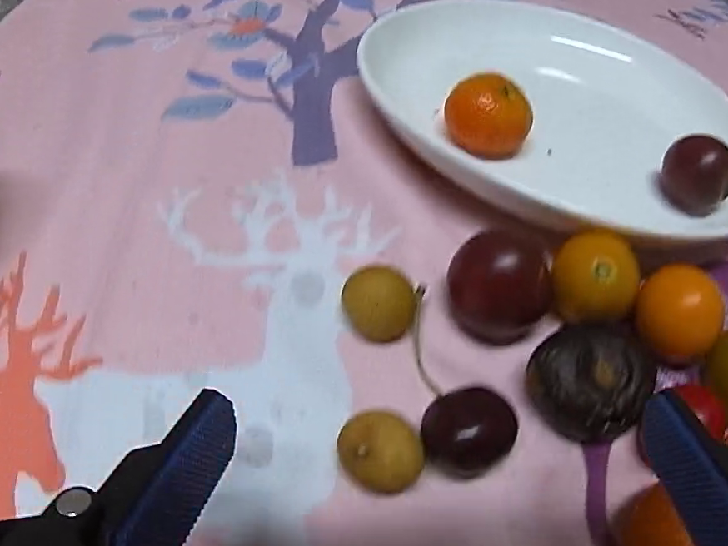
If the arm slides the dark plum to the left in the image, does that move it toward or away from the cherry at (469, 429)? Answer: Toward.
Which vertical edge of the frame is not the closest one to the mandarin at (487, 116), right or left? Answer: Left.
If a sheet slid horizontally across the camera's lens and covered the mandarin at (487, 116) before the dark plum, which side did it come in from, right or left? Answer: Left.
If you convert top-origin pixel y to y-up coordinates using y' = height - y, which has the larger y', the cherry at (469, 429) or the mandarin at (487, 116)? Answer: The mandarin.
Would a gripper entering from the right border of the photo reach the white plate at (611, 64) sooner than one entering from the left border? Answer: Yes.
